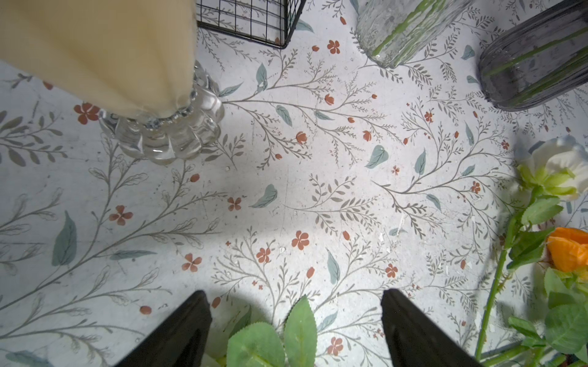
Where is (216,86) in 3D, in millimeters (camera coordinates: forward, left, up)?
(187, 70, 82)

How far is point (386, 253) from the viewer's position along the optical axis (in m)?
0.215

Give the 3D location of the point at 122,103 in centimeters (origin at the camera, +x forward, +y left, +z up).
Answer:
(9.8, 8.2, 3.6)

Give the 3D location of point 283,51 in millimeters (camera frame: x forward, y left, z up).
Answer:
(211, 10, 126)

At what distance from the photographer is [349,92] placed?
22.7cm

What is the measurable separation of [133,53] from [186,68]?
28 mm

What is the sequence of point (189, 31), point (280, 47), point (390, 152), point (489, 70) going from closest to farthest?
point (189, 31) < point (280, 47) < point (390, 152) < point (489, 70)

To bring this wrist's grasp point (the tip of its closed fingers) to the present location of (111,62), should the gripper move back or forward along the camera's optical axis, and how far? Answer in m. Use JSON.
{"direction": "back", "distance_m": 0.026}

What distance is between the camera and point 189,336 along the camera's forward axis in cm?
7.8

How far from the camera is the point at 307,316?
0.183 m

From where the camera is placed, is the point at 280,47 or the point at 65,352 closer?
the point at 65,352

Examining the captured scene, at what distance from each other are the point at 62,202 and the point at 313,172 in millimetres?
195

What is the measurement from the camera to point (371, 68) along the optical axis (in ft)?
0.786

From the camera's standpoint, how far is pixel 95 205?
15.3 centimetres

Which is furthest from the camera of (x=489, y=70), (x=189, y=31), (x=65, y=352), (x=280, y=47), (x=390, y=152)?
(x=489, y=70)

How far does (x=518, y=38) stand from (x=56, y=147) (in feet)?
1.610

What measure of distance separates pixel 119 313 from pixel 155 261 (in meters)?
0.038

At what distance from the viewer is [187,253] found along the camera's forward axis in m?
0.165

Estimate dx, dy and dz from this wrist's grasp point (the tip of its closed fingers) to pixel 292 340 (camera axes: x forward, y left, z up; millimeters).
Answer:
(77, 1, -73)

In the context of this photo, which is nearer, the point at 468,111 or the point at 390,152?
the point at 390,152

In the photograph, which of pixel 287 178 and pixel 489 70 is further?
pixel 489 70

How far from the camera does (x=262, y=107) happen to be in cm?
19.8

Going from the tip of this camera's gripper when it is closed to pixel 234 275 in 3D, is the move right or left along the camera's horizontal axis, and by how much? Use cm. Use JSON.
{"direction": "left", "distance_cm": 5.0}

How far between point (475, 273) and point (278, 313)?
0.239 meters

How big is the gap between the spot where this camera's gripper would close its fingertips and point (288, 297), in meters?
0.098

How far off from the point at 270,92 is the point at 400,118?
0.154 meters

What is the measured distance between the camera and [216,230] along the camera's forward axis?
173 mm
